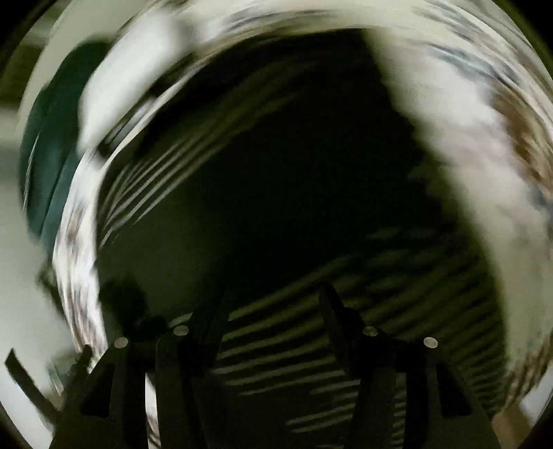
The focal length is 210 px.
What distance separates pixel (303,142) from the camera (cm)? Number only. 14.3
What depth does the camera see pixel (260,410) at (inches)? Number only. 6.1
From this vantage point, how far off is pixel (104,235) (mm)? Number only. 239
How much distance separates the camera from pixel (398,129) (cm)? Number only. 11.6
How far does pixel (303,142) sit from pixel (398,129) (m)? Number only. 0.072
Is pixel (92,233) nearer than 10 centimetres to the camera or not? no
